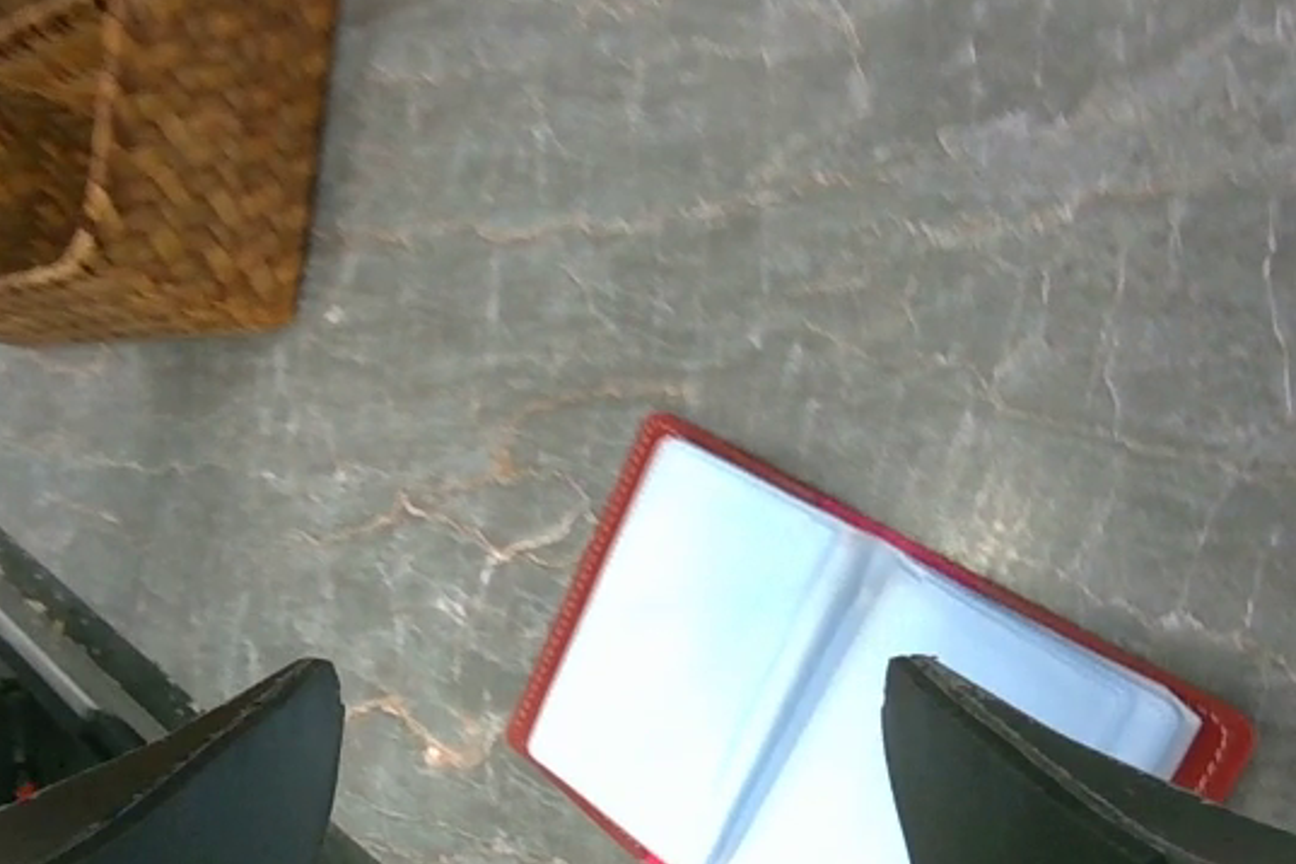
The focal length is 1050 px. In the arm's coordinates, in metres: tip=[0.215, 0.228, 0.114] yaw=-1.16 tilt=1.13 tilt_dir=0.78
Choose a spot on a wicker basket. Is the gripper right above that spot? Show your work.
Wicker basket: pixel (124, 73)
Where the gripper would land: (904, 679)
Offset right in the picture ≈ -0.214 m
Offset up in the picture ≈ 0.187 m
Picture right, in the arm's axes = (cos(yaw), sin(yaw)) = (cos(-1.16), sin(-1.16)) = (0.399, -0.917)
Picture up, in the arm's axes = (-sin(yaw), cos(yaw)) = (0.917, 0.399)
Move = offset right * picture right + offset up * picture up = -0.214 * (0.399, -0.917) + 0.187 * (0.917, 0.399) = (0.086, 0.271) m
Target = tip + move = (0.215, 0.228) + (0.086, 0.271) = (0.301, 0.499) m
Distance to move = sqrt(0.086^2 + 0.271^2) = 0.284 m
Lined up (within 0.02 m)? 0.284 >= 0.02, so no
